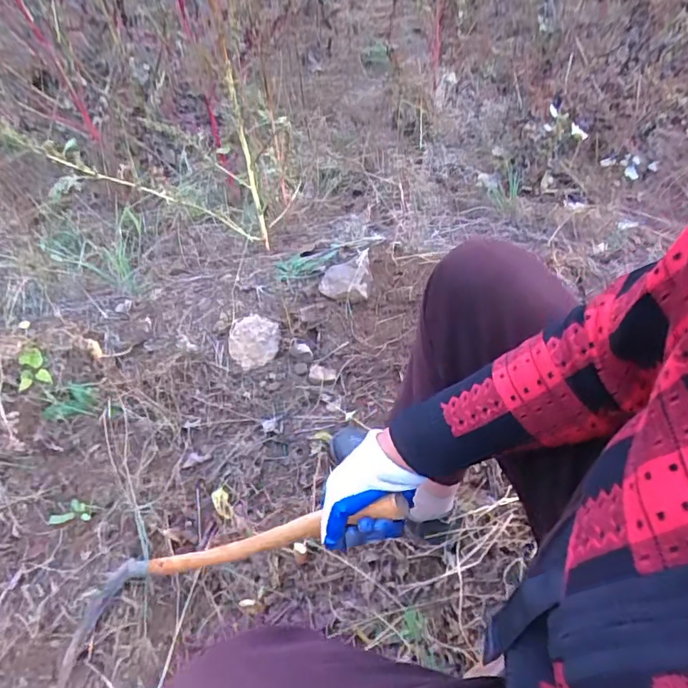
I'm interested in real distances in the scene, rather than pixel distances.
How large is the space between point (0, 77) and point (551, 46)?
1892 millimetres

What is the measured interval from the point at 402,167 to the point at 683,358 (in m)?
1.232

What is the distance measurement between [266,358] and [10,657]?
616 mm

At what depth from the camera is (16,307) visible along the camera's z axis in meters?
1.280

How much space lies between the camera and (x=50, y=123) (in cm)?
197.5

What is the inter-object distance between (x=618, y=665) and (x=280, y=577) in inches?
25.40

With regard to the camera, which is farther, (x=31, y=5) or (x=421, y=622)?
(x=31, y=5)

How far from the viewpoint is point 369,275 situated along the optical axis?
1094 millimetres

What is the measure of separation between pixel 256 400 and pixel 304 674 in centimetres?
67.0

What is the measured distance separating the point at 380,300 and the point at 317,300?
0.430ft

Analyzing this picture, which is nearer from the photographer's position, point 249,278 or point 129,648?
point 129,648

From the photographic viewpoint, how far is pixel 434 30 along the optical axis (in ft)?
4.758

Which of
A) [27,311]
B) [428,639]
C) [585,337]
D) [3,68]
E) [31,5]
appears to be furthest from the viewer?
[3,68]

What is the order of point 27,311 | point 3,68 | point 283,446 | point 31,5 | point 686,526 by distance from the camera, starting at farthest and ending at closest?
point 3,68
point 31,5
point 27,311
point 283,446
point 686,526

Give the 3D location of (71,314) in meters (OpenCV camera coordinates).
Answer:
(-0.601, -0.065, 1.161)

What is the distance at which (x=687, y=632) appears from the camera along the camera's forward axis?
0.715 feet

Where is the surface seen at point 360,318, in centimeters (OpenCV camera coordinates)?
(3.4, -5.2, 105.8)

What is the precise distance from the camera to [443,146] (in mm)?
1461

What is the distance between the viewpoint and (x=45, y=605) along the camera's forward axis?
32.22 inches

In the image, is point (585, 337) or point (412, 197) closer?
point (585, 337)

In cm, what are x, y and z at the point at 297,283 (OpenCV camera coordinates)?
(-10.0, -12.9, 112.6)

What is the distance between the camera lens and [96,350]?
1.058m

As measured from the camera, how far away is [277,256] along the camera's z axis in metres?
1.262
